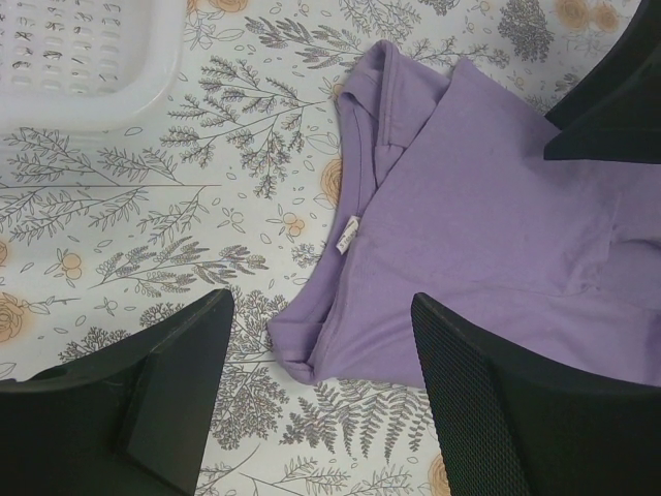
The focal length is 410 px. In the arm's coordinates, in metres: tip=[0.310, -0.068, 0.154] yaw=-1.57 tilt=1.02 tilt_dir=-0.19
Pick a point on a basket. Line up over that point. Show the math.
Basket: at (86, 64)
Going straight down, the gripper lands at: (263, 300)
Error right in the image ≈ -0.119 m
Error up in the image ≈ 0.151 m
Image right, in the arm's axes = (cos(yaw), sin(yaw)) = (cos(-1.57), sin(-1.57)) = (0.001, -1.000)
Image up, in the arm's axes = (-sin(yaw), cos(yaw)) = (1.000, 0.001)
Move = error right * image right + error up * image up = -0.119 * (0.001, -1.000) + 0.151 * (1.000, 0.001) = (0.151, 0.119) m
New position = tip + move = (0.310, -0.068) + (0.151, 0.119) = (0.461, 0.051) m
Length of the move = sqrt(0.151^2 + 0.119^2) = 0.192 m
Lined up to begin with (within 0.02 m)? 0.192 >= 0.02, so no
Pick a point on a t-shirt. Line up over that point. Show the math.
T-shirt: at (503, 233)
Going straight down, the gripper lands at: (263, 300)
Error right in the image ≈ 0.198 m
Error up in the image ≈ 0.057 m
Image right, in the arm's axes = (cos(yaw), sin(yaw)) = (cos(-1.57), sin(-1.57)) = (0.001, -1.000)
Image up, in the arm's axes = (-sin(yaw), cos(yaw)) = (1.000, 0.001)
Move = error right * image right + error up * image up = 0.198 * (0.001, -1.000) + 0.057 * (1.000, 0.001) = (0.057, -0.198) m
New position = tip + move = (0.310, -0.068) + (0.057, -0.198) = (0.367, -0.266) m
Length of the move = sqrt(0.057^2 + (-0.198)^2) = 0.206 m
Lined up to begin with (within 0.02 m)? 0.206 >= 0.02, so no
